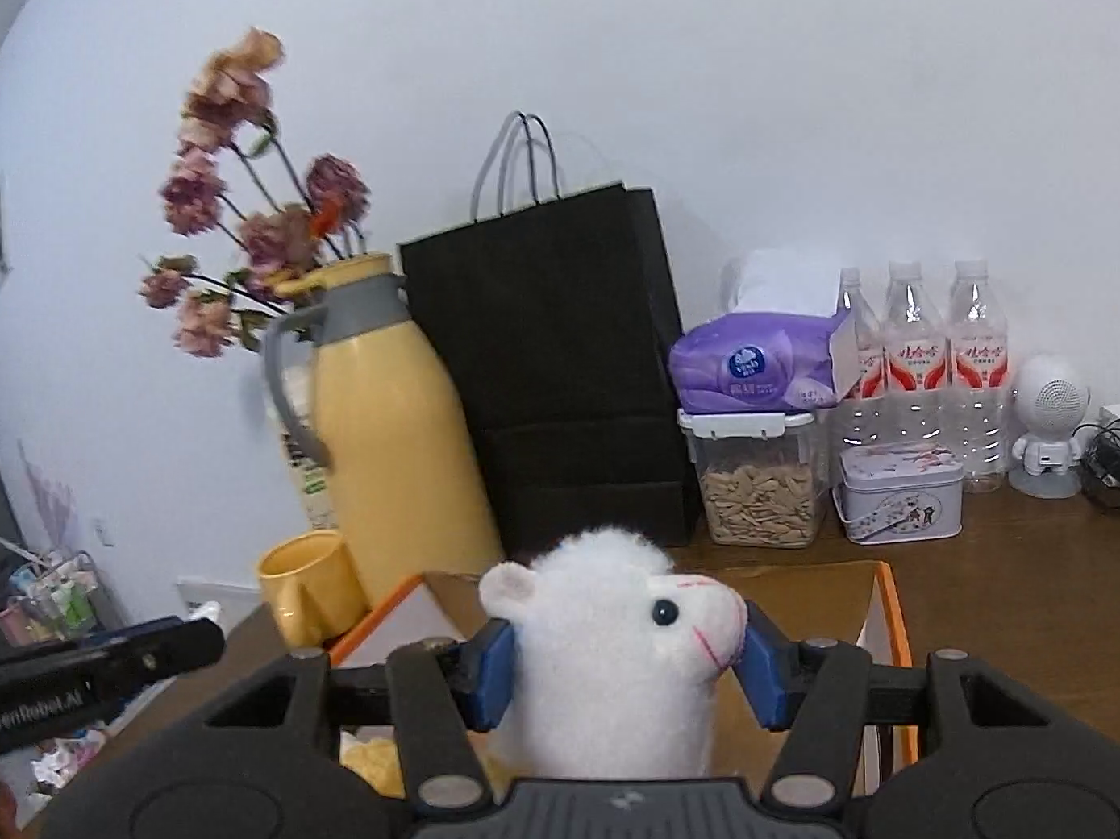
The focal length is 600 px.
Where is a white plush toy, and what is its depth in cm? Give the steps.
Position in the image: (626, 646)
Opposite edges: (518, 653), (737, 653)
Apparent span = 737 - 518 = 219 px
Actual span ≈ 4.4 cm
Distance = focal length · actual span / apparent span = 600 · 4.4 / 219 = 12.1 cm
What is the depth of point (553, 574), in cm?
12.6
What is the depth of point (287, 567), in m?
0.515
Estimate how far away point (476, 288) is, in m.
0.528
